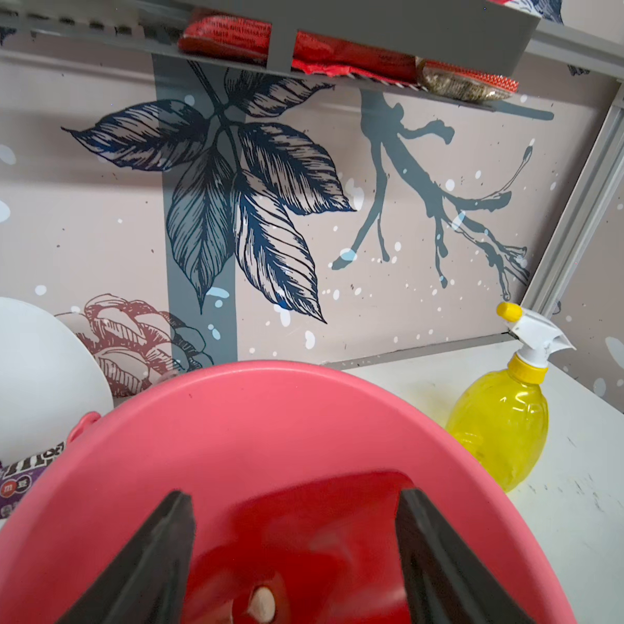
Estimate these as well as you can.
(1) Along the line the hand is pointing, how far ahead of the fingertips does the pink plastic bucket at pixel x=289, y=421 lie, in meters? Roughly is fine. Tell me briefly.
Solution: About 0.11 m.
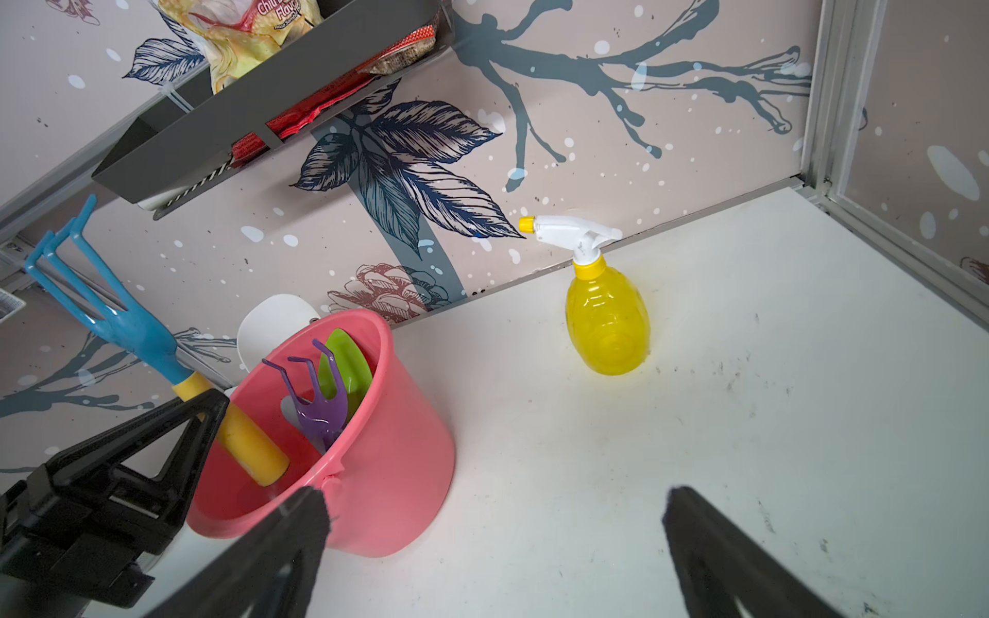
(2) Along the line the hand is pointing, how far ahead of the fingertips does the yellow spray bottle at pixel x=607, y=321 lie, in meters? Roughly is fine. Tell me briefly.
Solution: About 0.25 m.
